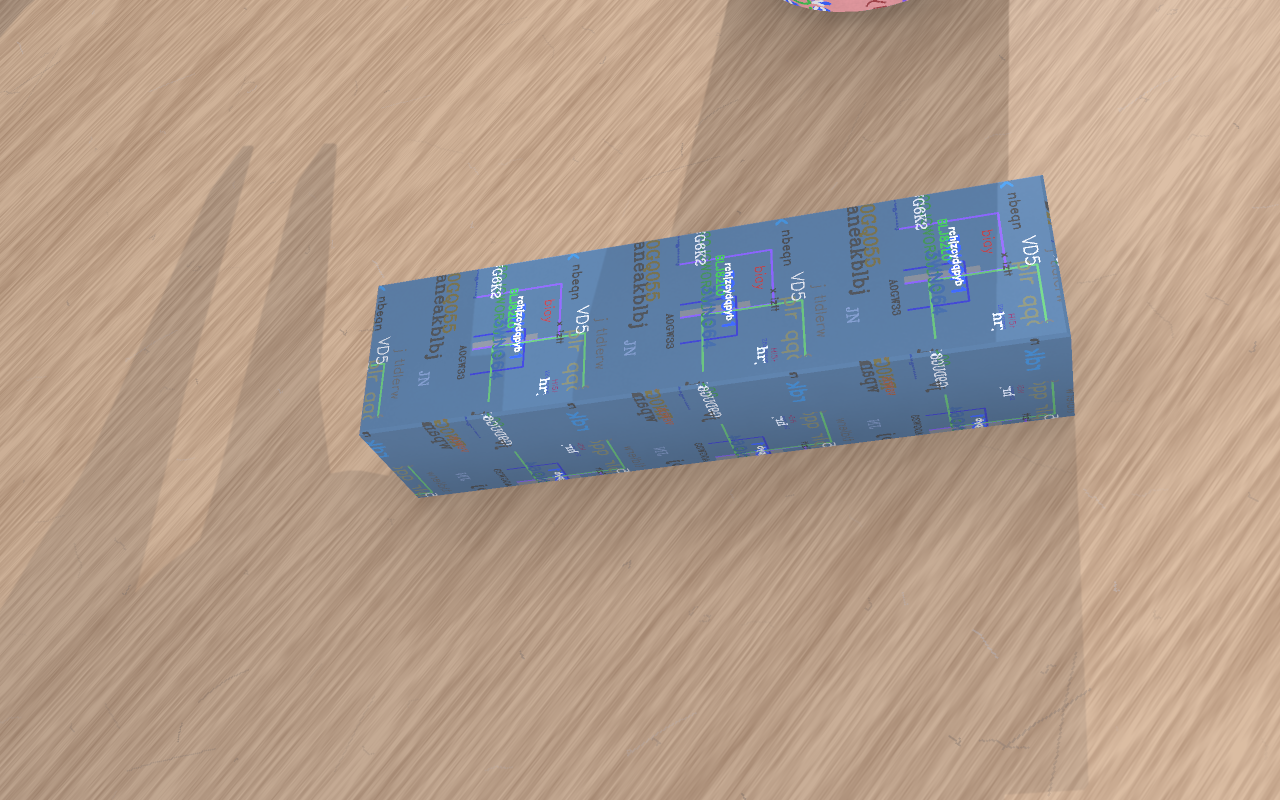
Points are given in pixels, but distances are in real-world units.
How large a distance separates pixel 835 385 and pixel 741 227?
0.05 m

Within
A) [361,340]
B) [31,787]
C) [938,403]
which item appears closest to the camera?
[938,403]

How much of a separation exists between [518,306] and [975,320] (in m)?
0.12

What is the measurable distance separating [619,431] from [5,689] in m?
0.20

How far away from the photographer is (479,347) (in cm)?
36.2

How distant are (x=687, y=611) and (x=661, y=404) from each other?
53 millimetres

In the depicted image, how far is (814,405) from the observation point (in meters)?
0.34

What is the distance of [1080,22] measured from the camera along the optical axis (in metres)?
0.41

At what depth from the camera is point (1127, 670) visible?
1.030ft

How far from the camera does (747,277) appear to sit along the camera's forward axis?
349mm

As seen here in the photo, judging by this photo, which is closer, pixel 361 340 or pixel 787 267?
pixel 787 267

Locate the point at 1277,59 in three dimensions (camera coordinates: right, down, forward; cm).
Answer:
(17.5, -9.3, 38.4)

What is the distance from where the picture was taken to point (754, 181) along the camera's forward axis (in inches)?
16.31

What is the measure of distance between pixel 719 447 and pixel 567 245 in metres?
0.09

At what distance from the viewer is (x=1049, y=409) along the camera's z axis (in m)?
0.34

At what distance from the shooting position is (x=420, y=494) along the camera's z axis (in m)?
0.39

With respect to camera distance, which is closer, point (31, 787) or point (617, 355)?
point (617, 355)

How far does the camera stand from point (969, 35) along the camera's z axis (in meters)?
0.42

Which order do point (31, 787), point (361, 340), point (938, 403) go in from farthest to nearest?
point (361, 340)
point (31, 787)
point (938, 403)

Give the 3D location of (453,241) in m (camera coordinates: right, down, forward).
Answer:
(-0.058, -0.049, 0.436)

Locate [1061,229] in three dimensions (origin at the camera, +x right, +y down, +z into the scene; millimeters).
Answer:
(113, -46, 376)

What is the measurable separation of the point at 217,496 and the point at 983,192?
234mm

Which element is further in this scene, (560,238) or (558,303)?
(560,238)
